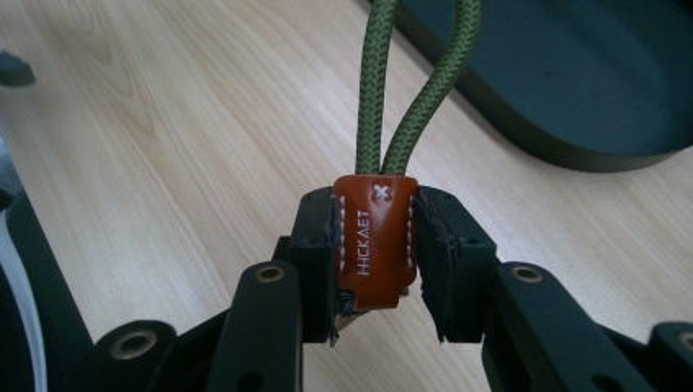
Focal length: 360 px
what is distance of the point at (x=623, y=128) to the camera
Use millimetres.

About 213 millimetres

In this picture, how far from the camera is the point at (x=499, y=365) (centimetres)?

About 6.8 centimetres

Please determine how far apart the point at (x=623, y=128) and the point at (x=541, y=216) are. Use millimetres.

About 75 millimetres

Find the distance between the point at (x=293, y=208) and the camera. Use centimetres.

About 22.8 centimetres

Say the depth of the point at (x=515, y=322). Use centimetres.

About 6.1 centimetres

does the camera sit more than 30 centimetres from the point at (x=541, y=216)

No

